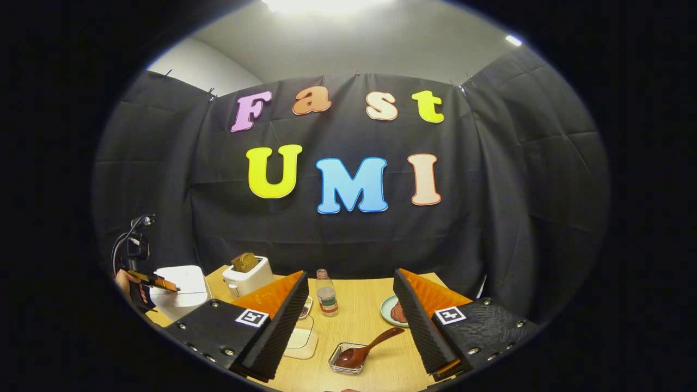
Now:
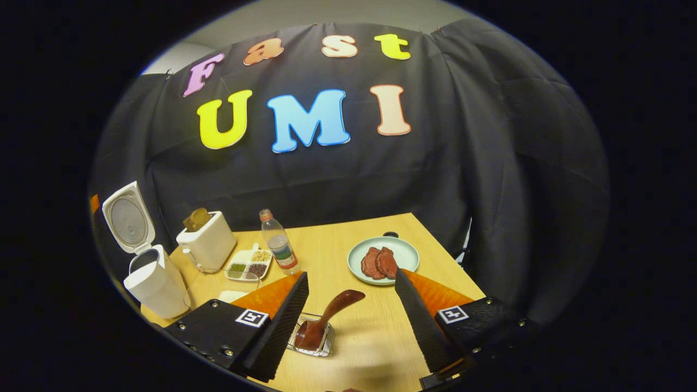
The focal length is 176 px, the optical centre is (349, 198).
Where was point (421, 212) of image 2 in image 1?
[442, 271]
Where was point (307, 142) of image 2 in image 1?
[349, 208]
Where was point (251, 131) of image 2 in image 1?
[299, 187]
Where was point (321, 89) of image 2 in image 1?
[365, 155]
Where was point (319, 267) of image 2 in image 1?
[354, 312]
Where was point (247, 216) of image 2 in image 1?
[285, 263]
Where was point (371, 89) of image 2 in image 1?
[409, 158]
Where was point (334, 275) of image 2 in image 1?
[367, 319]
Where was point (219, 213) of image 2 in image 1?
[265, 259]
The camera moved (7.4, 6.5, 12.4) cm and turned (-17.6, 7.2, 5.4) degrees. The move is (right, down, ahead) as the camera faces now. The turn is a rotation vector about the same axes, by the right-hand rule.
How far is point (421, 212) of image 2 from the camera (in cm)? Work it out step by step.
Match in image 1: (442, 271)
Lens distortion: too large to triangulate
Depth: about 88.4 cm
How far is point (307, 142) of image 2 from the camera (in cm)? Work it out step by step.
Match in image 1: (349, 208)
Lens distortion: too large to triangulate
Depth: about 72.7 cm
